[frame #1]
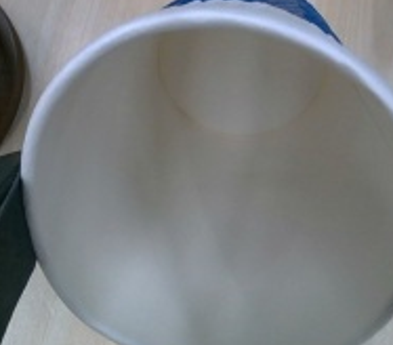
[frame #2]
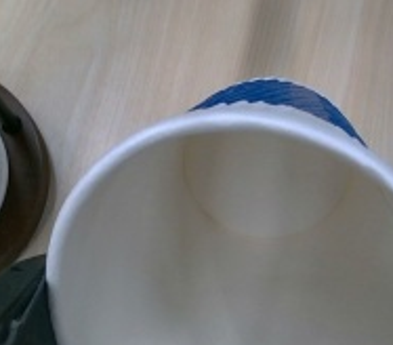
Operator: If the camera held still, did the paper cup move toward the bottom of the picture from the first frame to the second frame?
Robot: Yes
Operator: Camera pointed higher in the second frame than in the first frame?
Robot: Yes
